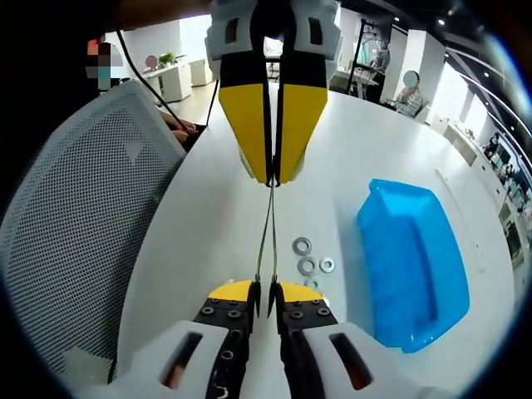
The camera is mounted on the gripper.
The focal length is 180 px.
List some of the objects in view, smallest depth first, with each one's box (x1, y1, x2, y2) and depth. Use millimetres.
metal washer: [304, 278, 320, 291]; 143 mm
metal washer: [319, 257, 336, 273]; 155 mm
white cabinet: [145, 76, 162, 102]; 2191 mm
white cabinet: [161, 62, 192, 102]; 2283 mm
white cabinet: [190, 59, 214, 86]; 2915 mm

